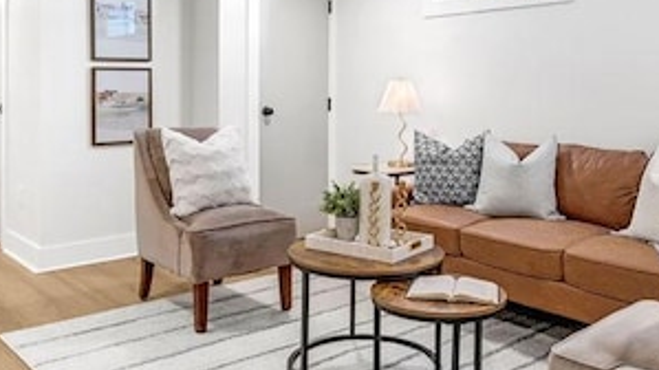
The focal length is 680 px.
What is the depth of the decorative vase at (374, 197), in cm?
274.8
